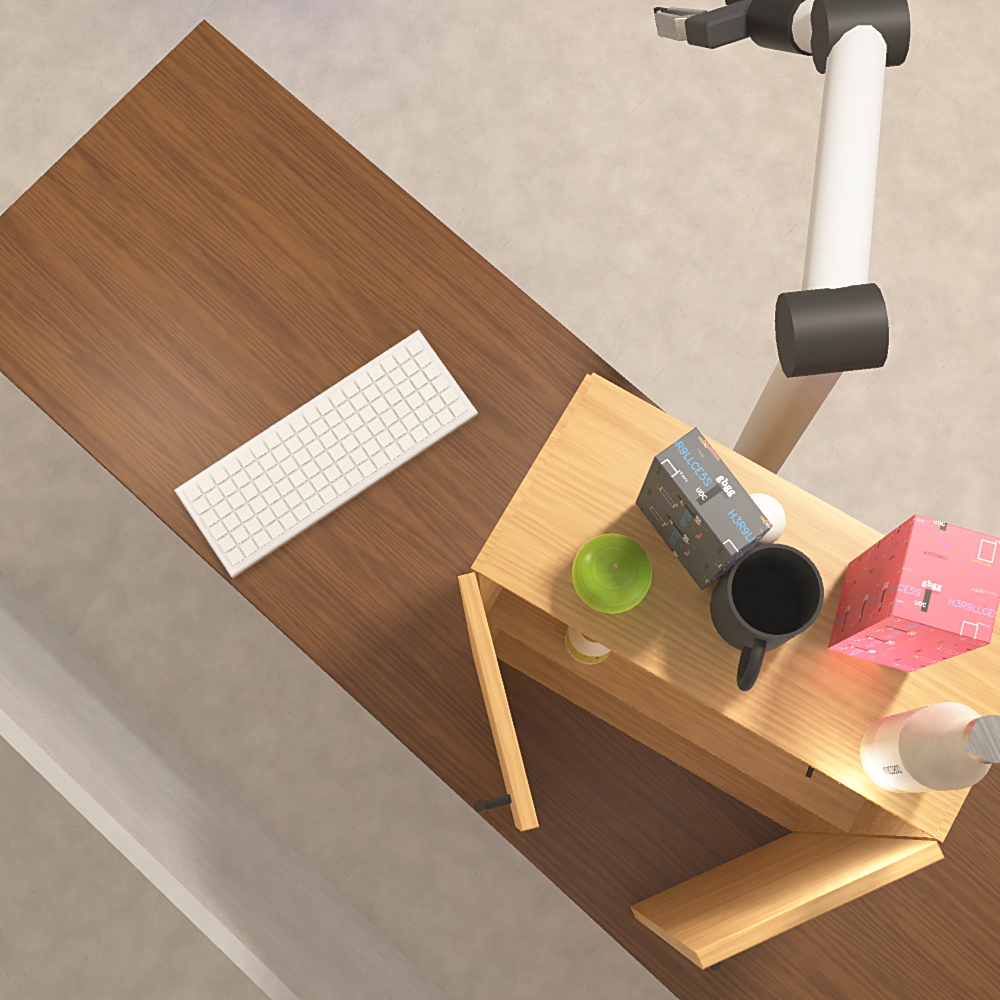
Relative to the camera, the mug seen at 765,603 sits at a depth of 117.5cm.
The estimated depth of the bottle seen at 931,748 from the camera is 99.4cm.
Of the box seen at 919,596 and the point at 997,772, the more remote from the camera is the point at 997,772.
